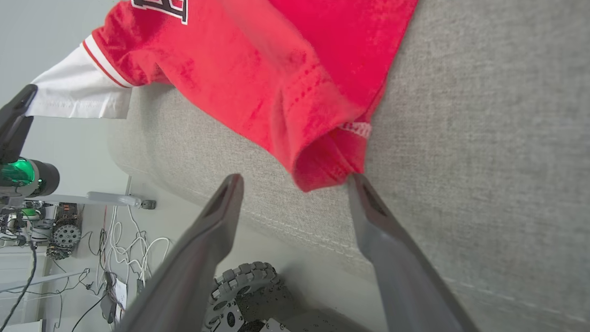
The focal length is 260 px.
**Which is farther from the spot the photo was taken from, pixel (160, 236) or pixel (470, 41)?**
pixel (160, 236)

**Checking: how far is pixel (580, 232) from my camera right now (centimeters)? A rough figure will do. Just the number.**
7

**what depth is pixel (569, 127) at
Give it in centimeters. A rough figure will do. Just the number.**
7

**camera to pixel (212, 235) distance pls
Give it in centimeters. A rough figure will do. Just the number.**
8

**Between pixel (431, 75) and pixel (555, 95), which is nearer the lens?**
pixel (555, 95)

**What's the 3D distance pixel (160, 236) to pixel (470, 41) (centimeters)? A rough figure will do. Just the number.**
115

